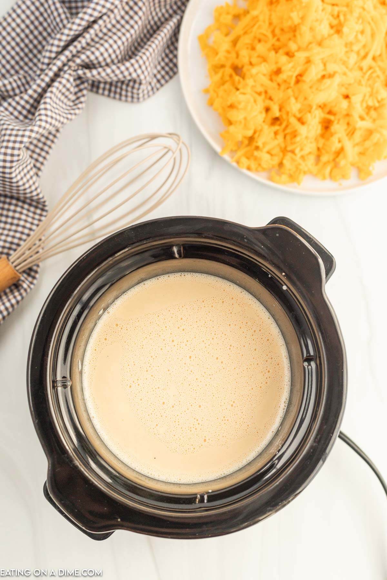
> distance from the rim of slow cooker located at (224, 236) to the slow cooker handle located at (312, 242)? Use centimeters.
7 centimeters
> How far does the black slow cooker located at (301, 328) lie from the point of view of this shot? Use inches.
21 inches
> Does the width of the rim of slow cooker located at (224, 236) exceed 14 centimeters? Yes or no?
yes
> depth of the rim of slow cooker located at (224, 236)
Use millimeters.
508 millimeters
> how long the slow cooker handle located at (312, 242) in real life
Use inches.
2 inches
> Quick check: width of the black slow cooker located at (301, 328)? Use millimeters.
252 millimeters
